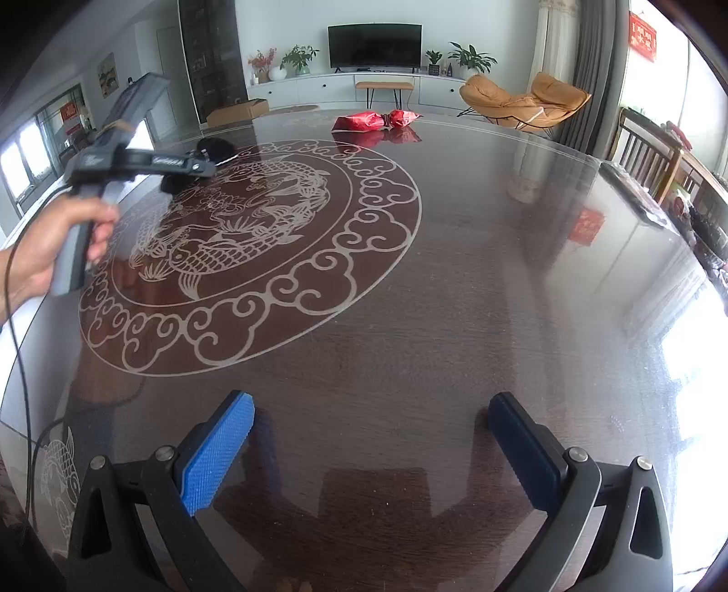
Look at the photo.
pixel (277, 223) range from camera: 0.19 metres
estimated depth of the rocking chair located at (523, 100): 1.08 metres
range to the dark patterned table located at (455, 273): 0.16 metres
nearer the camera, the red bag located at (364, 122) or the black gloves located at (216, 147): the black gloves
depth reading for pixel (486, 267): 0.16 metres
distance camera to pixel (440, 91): 1.87 metres
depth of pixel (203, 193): 0.24 metres
